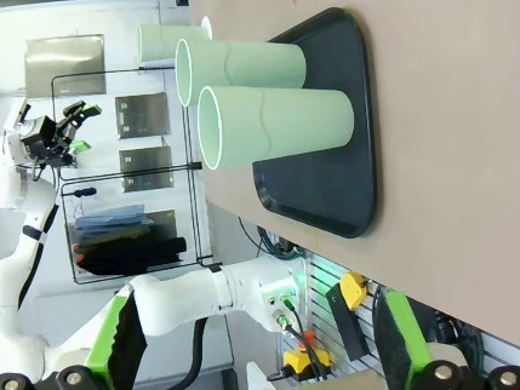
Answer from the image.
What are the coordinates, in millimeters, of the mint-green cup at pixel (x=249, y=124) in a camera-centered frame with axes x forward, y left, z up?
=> (425, 1, 55)
